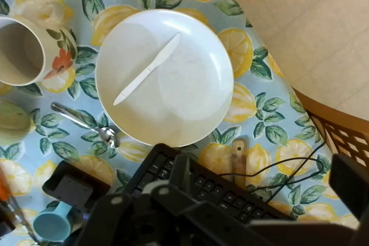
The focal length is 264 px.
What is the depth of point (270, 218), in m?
0.514
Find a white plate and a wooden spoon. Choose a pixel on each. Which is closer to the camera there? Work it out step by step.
White plate: at (199, 86), depth ≈ 44.3 cm
Wooden spoon: at (239, 158), depth ≈ 49.4 cm
Comparison: 44.3 < 49.4
Closer to the camera: white plate
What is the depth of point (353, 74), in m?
1.236
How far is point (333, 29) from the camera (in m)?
1.160
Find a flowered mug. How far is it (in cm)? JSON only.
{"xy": [61, 54], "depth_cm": 36.3}
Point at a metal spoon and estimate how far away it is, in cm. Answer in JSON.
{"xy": [84, 124], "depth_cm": 45.9}
